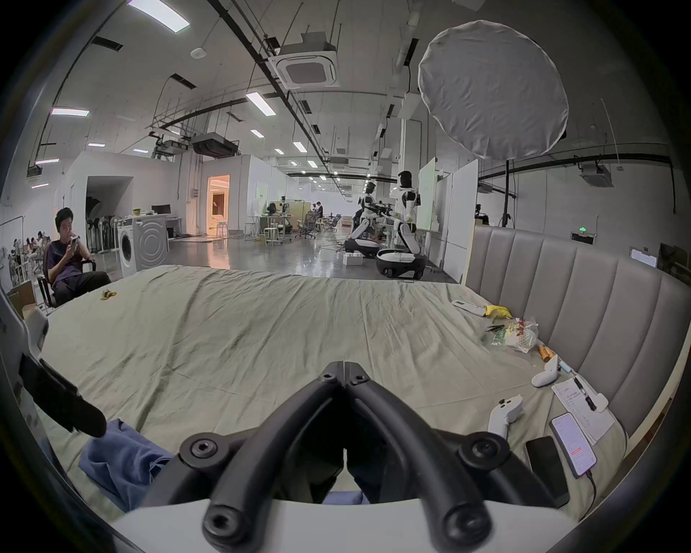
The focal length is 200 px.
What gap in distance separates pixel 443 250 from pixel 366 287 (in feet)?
9.83

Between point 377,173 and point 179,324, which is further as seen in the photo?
point 377,173

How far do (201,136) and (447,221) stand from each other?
24.830ft

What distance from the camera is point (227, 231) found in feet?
20.51

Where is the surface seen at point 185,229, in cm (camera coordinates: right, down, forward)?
(-578.0, -169.6, 579.8)

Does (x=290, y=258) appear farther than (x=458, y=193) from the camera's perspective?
Yes

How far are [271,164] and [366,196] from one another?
5.33m

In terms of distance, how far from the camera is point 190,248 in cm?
443.5

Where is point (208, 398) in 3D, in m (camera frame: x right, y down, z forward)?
(-0.245, 0.216, 0.267)

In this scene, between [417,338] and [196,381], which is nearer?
[196,381]

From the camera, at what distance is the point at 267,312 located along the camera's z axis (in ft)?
2.02

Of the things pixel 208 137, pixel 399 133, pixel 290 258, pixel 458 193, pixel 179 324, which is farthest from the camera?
pixel 399 133

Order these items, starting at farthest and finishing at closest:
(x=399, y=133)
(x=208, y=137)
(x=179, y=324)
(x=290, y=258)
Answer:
1. (x=399, y=133)
2. (x=208, y=137)
3. (x=290, y=258)
4. (x=179, y=324)

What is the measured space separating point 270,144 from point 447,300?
828.3cm

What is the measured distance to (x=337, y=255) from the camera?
14.160 ft

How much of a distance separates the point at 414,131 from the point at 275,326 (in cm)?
682.7

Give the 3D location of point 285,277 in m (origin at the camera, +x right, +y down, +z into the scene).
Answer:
(-0.301, 0.001, 0.987)

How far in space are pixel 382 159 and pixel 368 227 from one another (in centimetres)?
435.0

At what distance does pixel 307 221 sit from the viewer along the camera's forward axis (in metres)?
6.57

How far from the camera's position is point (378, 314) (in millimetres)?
666

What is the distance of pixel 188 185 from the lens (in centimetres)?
550.2

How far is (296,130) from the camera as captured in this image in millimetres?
5940

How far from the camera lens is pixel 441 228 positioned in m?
3.53
